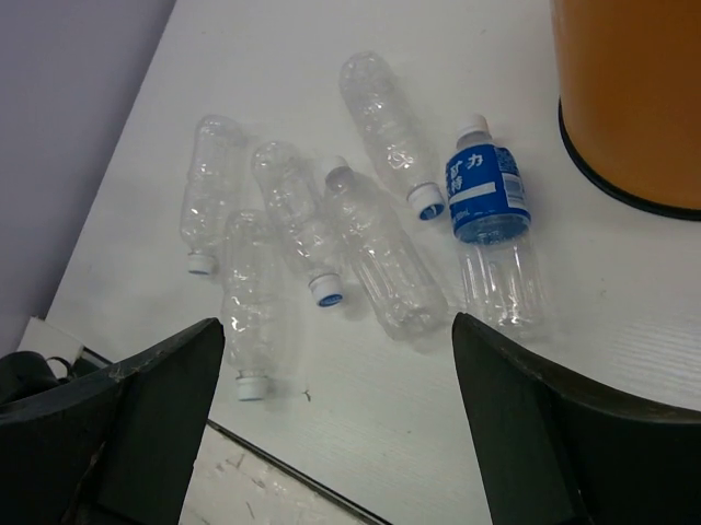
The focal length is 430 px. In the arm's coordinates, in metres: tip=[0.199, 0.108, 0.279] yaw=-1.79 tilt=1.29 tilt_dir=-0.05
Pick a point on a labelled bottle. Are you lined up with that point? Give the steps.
Labelled bottle: at (487, 208)
Where the gripper would land if lowered straight down: (499, 385)
Error right in the image ≈ 0.020 m (measured in the arm's xy plane; from this camera angle, the point appears left of the landing spot)
Error up in the image ≈ 0.131 m
Image right, in the arm's axes = (cos(yaw), sin(yaw)) = (cos(-1.79), sin(-1.79)) = (-0.217, -0.976)
Image up, in the arm's axes = (-sin(yaw), cos(yaw)) = (0.976, -0.217)
Move = error right · image right + error up · image up = 0.020 · (-0.217, -0.976) + 0.131 · (0.976, -0.217) = (0.124, -0.048) m
New position = tip + move = (0.199, 0.108) + (0.124, -0.048) = (0.323, 0.060) m
Distance to move = √(0.124² + (-0.048)²) = 0.133 m
Lined up (within 0.02 m)? 0.133 ≥ 0.02, so no
